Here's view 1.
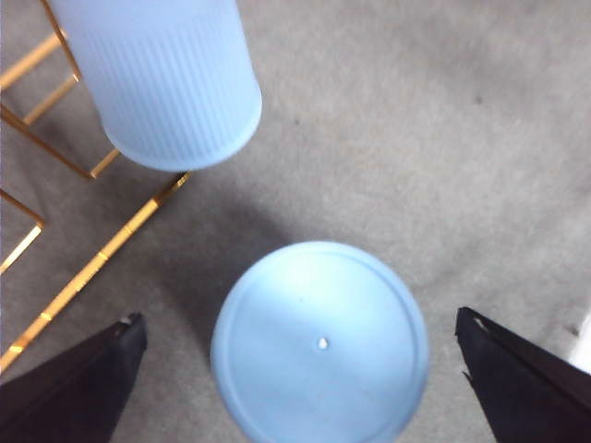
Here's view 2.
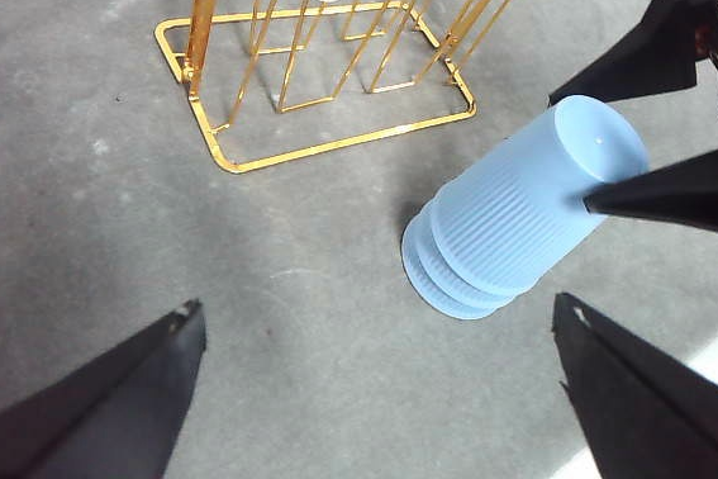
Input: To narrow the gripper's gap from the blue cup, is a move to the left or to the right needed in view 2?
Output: Right.
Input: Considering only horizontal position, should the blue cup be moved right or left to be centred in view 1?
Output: Right.
